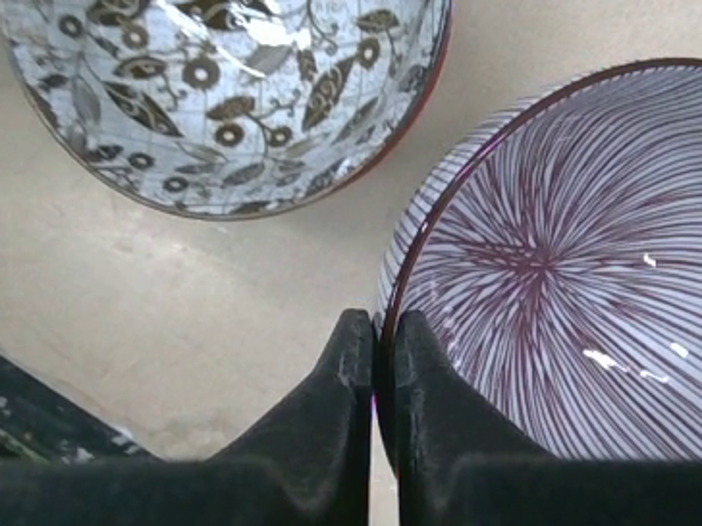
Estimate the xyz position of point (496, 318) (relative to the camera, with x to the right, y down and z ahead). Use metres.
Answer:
(0.031, 0.012, 0.163)

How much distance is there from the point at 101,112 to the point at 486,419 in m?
0.161

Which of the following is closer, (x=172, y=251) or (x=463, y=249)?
(x=463, y=249)

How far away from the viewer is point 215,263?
0.907 ft

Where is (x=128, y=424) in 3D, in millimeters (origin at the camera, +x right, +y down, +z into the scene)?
(-85, 62, 295)

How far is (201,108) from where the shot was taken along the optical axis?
232 mm

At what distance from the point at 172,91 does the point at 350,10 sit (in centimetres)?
5.9

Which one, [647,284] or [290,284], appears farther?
[290,284]

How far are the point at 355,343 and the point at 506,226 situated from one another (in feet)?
0.167

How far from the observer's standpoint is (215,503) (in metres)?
0.034

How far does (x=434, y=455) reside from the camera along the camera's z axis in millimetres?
78

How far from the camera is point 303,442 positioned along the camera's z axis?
0.276 feet

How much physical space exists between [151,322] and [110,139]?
0.315 ft

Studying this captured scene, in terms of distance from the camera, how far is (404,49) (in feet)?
0.672

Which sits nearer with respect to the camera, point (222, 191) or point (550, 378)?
point (550, 378)

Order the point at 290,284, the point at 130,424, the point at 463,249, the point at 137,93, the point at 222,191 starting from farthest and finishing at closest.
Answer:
the point at 130,424, the point at 290,284, the point at 137,93, the point at 222,191, the point at 463,249

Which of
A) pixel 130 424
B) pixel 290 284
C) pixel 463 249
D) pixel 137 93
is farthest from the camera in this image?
pixel 130 424

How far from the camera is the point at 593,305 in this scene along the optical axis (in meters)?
0.165

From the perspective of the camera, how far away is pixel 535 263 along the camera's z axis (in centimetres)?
16.2

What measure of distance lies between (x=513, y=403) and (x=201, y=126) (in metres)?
0.126

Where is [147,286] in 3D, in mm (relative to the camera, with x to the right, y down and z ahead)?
(-75, 8, 283)

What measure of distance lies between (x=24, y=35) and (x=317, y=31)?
81mm

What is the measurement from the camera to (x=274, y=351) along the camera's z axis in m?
0.278
